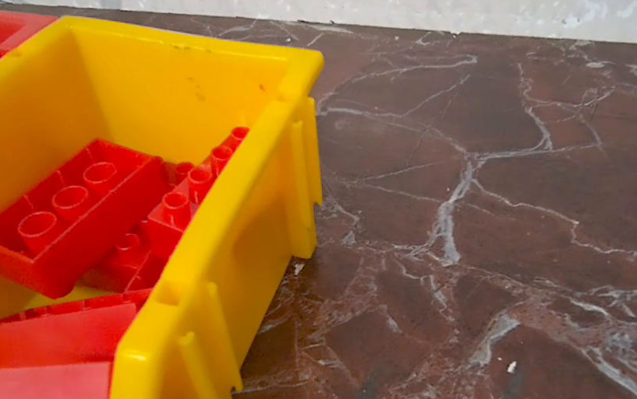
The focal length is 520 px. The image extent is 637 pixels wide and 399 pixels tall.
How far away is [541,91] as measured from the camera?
0.34 meters

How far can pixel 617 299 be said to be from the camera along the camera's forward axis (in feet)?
0.70

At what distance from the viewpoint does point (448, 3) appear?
16.60 inches

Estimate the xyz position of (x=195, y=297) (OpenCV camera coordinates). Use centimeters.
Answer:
(-3.1, 2.4, 13.6)

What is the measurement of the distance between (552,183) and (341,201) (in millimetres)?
114

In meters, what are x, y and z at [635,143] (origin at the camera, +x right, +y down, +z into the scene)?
(0.185, -0.030, 0.293)

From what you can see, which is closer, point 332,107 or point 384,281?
point 384,281

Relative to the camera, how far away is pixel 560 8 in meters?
0.40

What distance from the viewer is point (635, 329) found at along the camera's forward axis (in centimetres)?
20.3

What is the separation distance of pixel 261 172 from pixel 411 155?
145 millimetres

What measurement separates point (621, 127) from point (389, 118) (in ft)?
0.46

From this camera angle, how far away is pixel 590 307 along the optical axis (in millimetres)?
213

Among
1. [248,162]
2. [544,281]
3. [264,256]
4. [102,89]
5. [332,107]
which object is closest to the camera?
[248,162]

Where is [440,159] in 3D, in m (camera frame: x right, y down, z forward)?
(0.070, -0.020, 0.295)

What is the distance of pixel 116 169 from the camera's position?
228mm

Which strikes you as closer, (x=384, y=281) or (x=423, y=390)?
(x=423, y=390)

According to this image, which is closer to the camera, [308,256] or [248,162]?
[248,162]

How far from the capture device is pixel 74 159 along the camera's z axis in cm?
23.2

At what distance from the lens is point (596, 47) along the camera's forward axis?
0.38 m

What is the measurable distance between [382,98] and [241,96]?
134 mm

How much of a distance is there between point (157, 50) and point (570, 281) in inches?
7.91

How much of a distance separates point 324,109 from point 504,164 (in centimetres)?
11.6

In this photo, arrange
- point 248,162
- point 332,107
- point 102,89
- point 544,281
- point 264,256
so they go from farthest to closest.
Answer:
1. point 332,107
2. point 102,89
3. point 544,281
4. point 264,256
5. point 248,162
